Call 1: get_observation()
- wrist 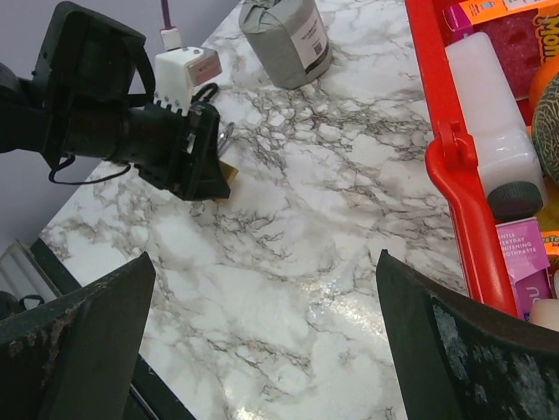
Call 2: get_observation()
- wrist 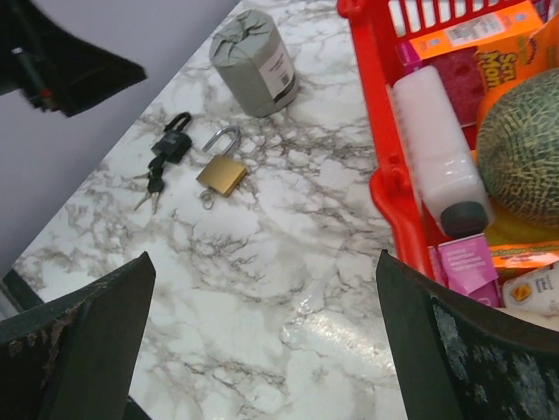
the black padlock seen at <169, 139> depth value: 25.3 inches.
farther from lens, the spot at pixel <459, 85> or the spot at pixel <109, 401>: The spot at pixel <459, 85>.
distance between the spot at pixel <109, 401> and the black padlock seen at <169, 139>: 22.6 inches.
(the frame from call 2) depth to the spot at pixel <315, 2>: 29.4 inches.
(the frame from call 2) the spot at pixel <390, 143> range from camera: 8.1 inches.
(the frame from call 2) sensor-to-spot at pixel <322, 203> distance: 19.4 inches.
